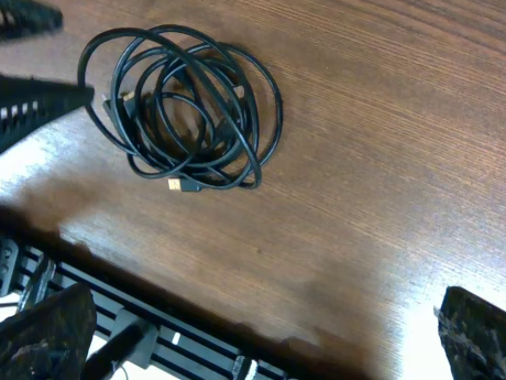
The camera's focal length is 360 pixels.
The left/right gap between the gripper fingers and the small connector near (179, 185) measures 8.9 cm to the left.
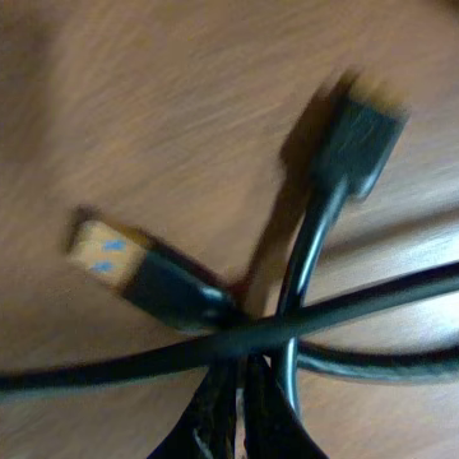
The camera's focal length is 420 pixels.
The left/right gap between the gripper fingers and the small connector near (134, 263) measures 2.6 cm to the left.
